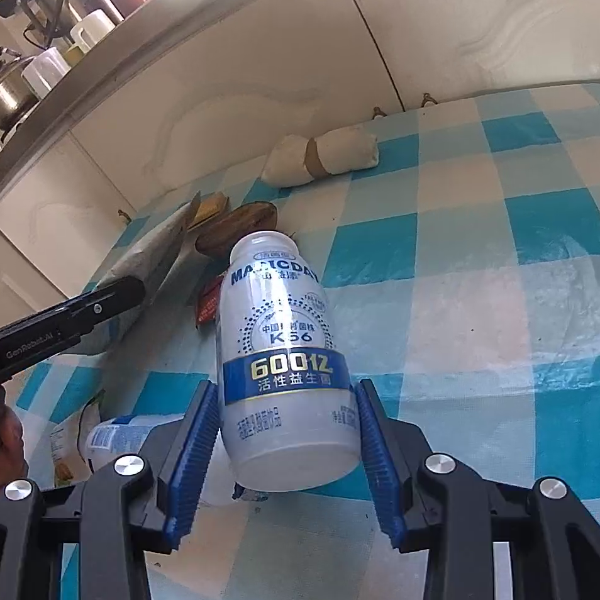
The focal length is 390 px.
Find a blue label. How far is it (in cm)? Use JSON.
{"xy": [275, 370], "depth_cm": 10.2}
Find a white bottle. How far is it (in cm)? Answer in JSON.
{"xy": [289, 415], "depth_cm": 9.4}
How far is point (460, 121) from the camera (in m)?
0.279
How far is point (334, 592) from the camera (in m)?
0.108
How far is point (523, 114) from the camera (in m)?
0.247
